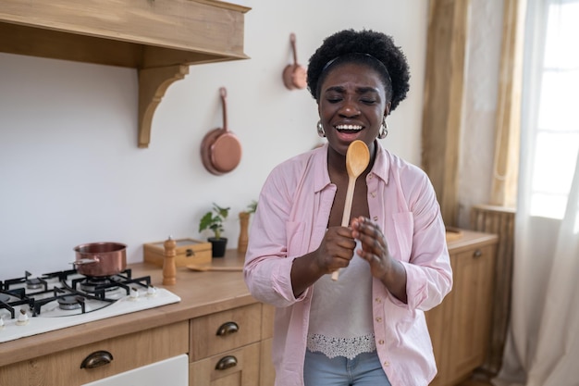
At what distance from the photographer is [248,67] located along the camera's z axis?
2354 millimetres

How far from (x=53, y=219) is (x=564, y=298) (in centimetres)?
238

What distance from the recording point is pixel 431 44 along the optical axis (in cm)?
326

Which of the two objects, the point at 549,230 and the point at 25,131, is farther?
the point at 549,230

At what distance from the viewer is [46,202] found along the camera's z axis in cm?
181

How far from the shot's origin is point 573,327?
261 centimetres

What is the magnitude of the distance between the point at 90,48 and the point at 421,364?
1461mm

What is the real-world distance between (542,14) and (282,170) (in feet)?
7.01

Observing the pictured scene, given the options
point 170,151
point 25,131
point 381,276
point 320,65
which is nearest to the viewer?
point 381,276

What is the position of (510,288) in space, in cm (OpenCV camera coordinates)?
(124, 54, 300)

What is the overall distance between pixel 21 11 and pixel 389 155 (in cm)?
95

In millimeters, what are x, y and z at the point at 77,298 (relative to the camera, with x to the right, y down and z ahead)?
(-600, 298, 1505)

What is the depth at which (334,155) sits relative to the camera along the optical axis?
52.0 inches

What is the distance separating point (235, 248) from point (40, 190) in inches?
35.2

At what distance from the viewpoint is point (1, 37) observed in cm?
163

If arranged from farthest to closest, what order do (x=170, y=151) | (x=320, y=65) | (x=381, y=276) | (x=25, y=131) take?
(x=170, y=151)
(x=25, y=131)
(x=320, y=65)
(x=381, y=276)

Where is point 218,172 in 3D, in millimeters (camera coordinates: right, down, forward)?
(-303, -87, 2279)

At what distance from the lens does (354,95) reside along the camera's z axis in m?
1.20

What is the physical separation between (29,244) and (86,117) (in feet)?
1.57

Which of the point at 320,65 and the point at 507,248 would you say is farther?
the point at 507,248

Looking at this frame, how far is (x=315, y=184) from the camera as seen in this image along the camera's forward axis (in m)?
1.27

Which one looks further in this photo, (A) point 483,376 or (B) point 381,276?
(A) point 483,376

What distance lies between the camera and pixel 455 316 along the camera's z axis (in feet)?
9.04
